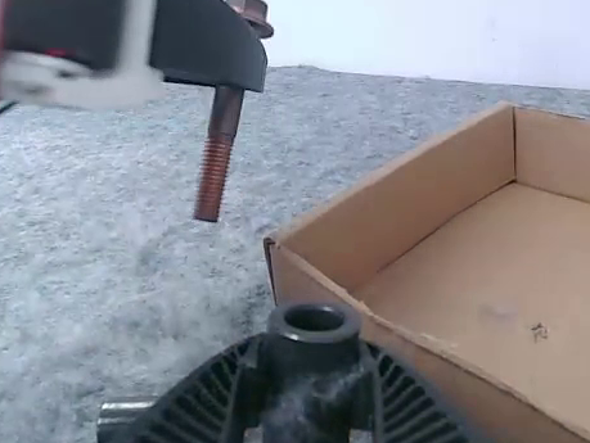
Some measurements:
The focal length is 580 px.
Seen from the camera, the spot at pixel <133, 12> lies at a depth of 5.0 inches.
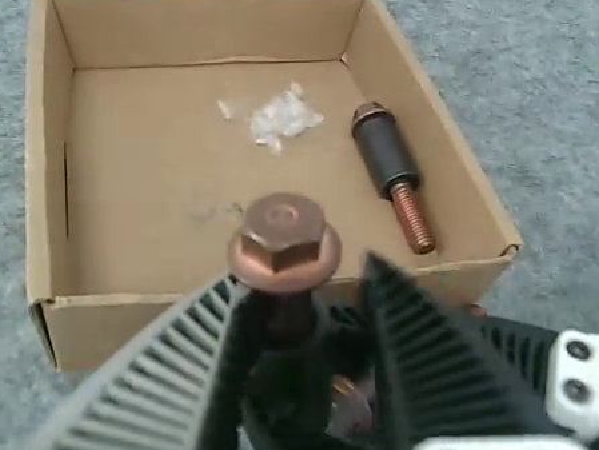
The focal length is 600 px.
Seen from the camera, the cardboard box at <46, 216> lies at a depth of 6.8 inches.
